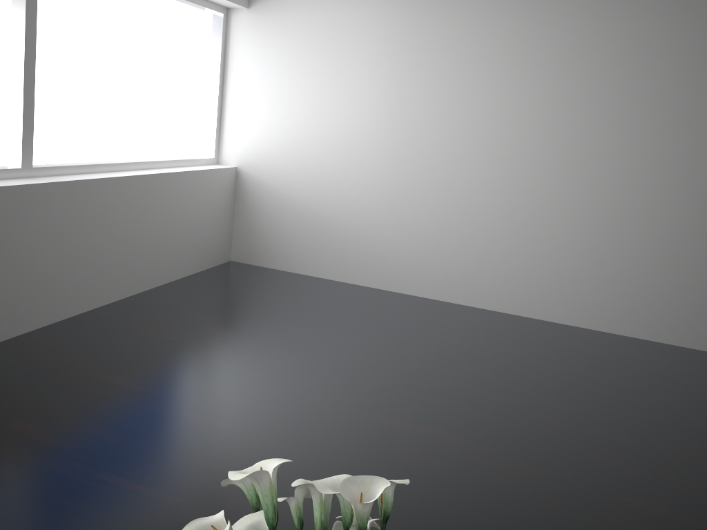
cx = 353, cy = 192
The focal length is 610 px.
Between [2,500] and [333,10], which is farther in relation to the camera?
[333,10]

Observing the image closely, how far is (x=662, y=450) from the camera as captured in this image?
2.84m

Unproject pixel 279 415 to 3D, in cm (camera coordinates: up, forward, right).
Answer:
(-104, 283, -34)

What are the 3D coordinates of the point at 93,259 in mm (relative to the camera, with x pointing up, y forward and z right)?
(-440, 3948, -1688)

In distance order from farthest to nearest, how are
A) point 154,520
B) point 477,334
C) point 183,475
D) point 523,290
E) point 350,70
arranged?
point 350,70
point 523,290
point 477,334
point 183,475
point 154,520

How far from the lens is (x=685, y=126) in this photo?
13.9ft

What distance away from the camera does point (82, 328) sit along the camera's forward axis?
12.0 ft

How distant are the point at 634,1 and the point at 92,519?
4.37 m

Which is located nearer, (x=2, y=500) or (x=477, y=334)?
(x=2, y=500)

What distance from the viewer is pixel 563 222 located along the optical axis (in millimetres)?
4563

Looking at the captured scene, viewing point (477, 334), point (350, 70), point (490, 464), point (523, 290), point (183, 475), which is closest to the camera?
point (183, 475)

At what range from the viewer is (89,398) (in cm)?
283

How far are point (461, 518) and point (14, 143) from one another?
10.3ft

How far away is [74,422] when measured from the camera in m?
2.61

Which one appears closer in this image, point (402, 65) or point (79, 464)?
point (79, 464)

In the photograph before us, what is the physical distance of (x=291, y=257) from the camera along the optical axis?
5.38m

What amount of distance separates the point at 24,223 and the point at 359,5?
2989 mm

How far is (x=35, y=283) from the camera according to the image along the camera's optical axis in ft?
11.6

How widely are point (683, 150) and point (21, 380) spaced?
4.29 m

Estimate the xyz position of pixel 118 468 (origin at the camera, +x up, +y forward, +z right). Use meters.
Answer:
(-1.05, 2.32, -0.90)

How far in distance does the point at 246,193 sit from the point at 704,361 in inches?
149

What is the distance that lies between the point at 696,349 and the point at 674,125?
160cm

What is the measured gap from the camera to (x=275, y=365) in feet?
11.1
